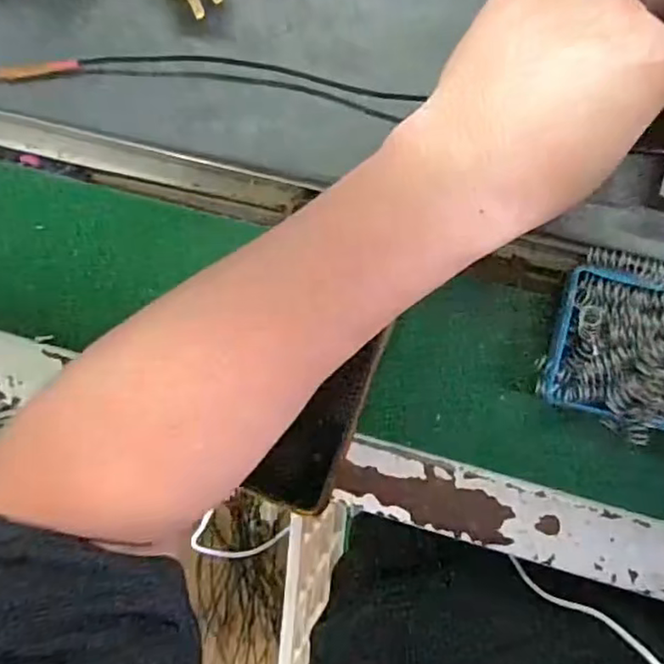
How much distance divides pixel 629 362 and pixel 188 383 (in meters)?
0.200

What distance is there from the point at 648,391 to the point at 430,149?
0.545 ft

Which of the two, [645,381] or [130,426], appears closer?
[130,426]

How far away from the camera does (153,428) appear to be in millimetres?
230

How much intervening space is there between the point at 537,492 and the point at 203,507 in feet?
0.575

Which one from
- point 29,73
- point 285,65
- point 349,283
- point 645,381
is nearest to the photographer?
point 349,283

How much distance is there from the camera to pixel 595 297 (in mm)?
286

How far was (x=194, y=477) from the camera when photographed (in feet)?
0.826

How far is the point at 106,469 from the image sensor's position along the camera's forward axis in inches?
8.94

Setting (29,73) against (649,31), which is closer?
(649,31)

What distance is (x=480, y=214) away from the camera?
0.651 feet

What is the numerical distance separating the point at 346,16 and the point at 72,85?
15.8 cm

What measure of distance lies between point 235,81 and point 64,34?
10.6 centimetres

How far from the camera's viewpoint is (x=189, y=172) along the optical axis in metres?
0.365

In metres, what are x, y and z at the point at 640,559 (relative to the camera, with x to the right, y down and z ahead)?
(0.163, 0.120, 0.316)

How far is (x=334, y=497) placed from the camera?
0.354 meters

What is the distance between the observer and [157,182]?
1.238ft

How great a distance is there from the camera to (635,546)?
31.6 cm

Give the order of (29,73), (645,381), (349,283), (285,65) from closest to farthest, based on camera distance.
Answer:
(349,283) → (645,381) → (285,65) → (29,73)

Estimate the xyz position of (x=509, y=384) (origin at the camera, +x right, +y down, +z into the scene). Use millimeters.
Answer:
(98, 28, 331)

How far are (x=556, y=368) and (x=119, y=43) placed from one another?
0.947 feet

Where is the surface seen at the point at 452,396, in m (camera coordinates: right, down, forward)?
(0.067, 0.036, 0.339)
